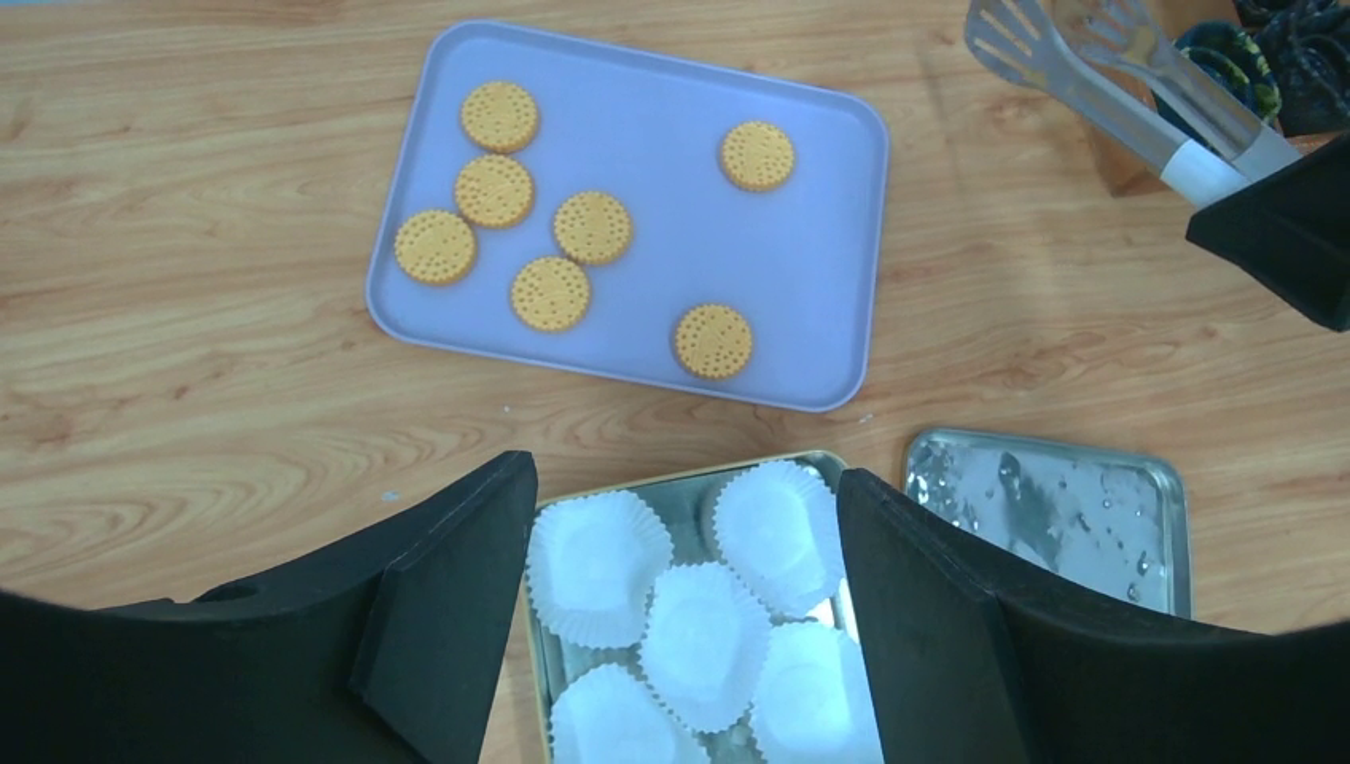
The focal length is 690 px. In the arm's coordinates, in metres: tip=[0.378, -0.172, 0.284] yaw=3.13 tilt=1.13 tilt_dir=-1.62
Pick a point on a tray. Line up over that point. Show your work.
Tray: at (796, 239)
Spot straight below the gripper: (646, 529)
Error right in the picture ≈ 0.092 m
Error up in the picture ≈ 0.189 m
Picture right, in the arm's axes = (cos(yaw), sin(yaw)) = (cos(3.13), sin(3.13)) = (-1.000, 0.012)
Picture up, in the arm's axes = (-sin(yaw), cos(yaw)) = (-0.012, -1.000)
Move = error right · picture right + error up · picture up = 0.092 · (-1.000, 0.012) + 0.189 · (-0.012, -1.000) = (-0.094, -0.188) m
New position = tip + move = (0.378, -0.172) + (-0.094, -0.188) = (0.284, -0.360) m
Length of the move = √((-0.094)² + (-0.188)²) = 0.210 m
Already lined up (within 0.02 m)? 0.210 ≥ 0.02, so no
